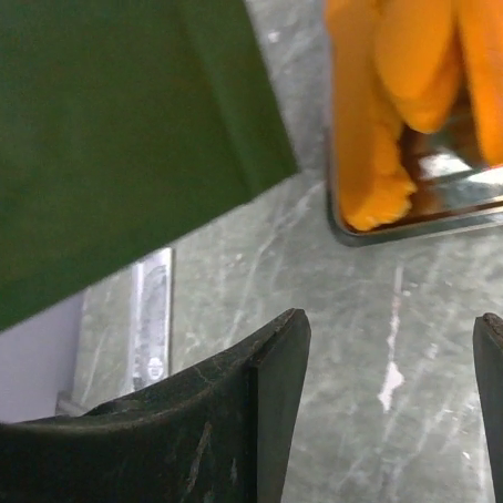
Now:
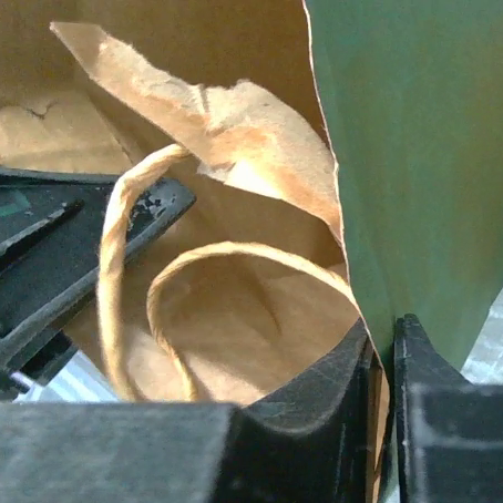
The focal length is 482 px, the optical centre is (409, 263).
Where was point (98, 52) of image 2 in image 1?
out of view
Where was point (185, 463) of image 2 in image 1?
on the gripper
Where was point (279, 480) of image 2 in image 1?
on the gripper
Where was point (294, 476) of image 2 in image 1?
on the gripper
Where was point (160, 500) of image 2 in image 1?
on the gripper
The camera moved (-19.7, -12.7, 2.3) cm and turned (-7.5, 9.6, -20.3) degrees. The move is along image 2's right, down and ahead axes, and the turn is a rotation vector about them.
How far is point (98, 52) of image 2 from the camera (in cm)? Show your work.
In image 1: out of view, so can't triangulate
Estimated depth ≈ 9.8 cm
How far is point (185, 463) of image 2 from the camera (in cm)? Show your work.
In image 1: it moves with the camera, so can't triangulate
Estimated depth ≈ 3.2 cm
